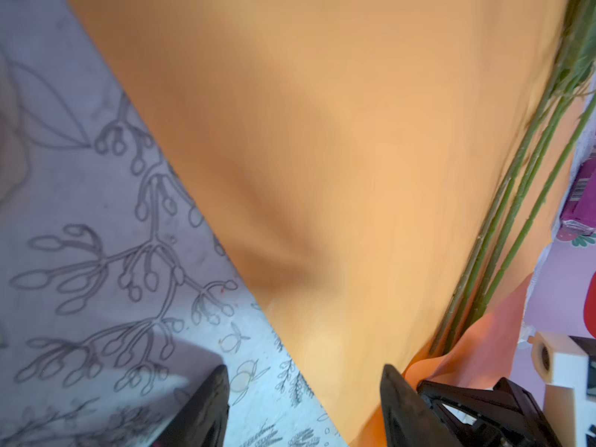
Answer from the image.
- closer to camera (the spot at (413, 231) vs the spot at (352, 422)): the spot at (413, 231)
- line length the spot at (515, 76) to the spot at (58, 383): 11 inches
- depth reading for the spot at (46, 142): 2 inches
